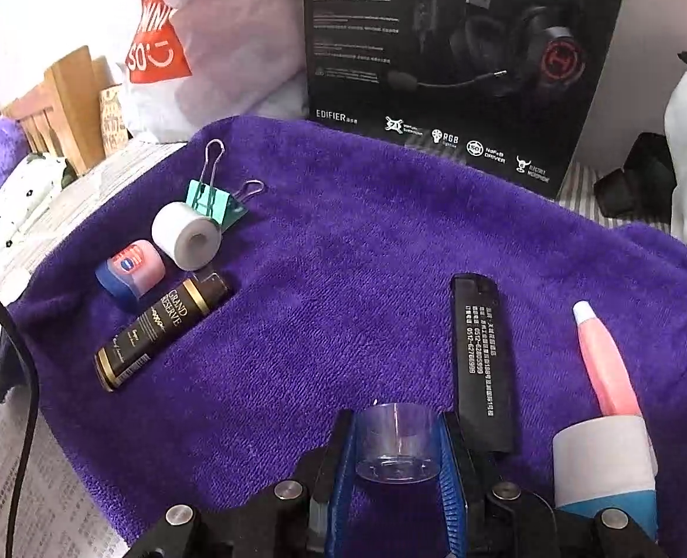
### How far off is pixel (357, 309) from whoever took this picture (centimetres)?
15.7 cm

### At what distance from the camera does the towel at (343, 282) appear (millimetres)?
168 mm

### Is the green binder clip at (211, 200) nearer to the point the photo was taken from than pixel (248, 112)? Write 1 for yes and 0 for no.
1

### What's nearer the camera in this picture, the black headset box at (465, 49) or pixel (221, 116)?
The black headset box at (465, 49)

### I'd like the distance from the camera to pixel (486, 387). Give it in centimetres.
11.7 cm

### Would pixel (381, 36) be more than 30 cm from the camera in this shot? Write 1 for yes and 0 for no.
0

